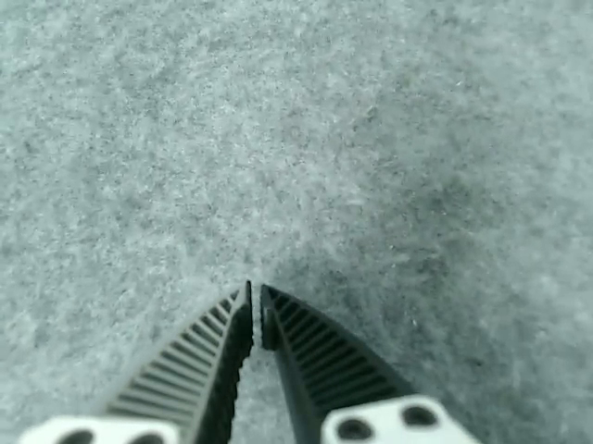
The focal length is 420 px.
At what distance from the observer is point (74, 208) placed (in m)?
0.17

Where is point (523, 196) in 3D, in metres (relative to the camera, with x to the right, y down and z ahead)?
(0.086, -0.010, 0.157)

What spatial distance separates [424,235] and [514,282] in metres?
0.04

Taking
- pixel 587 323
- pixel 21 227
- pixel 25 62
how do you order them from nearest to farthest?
pixel 587 323
pixel 21 227
pixel 25 62

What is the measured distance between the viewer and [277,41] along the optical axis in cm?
18.3

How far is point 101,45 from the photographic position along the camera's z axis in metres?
0.19

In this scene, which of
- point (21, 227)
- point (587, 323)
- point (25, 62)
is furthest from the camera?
point (25, 62)

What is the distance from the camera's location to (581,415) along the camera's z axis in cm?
13.6

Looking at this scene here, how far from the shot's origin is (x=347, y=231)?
0.518ft

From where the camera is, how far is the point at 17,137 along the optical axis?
6.96 inches

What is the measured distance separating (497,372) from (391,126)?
0.322 feet

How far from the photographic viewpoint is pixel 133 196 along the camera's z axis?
168 millimetres

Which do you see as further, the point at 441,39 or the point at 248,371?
the point at 441,39

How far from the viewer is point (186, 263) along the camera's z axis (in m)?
0.16

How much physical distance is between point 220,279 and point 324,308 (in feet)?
0.13

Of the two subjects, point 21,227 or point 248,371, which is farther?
point 21,227

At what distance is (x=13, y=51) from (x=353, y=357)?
202 millimetres

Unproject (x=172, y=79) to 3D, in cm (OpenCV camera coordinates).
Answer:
(-5.3, -6.2, 18.0)

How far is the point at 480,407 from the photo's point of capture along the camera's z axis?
0.14 m

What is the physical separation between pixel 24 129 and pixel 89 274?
0.235 feet

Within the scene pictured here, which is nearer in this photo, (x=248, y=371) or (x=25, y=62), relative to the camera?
(x=248, y=371)

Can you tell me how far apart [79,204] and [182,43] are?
0.08m

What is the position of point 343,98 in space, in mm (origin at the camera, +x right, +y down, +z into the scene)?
(20, -52, 174)
